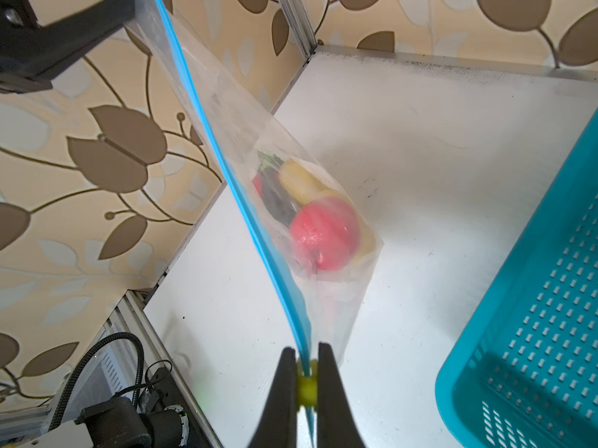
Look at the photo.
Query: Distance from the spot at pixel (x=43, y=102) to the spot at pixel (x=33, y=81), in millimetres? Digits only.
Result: 337
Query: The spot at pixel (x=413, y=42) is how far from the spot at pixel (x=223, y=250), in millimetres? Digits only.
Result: 551
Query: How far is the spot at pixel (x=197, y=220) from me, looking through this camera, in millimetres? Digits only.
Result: 651
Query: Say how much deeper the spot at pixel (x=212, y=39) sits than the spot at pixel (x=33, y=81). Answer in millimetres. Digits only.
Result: 358
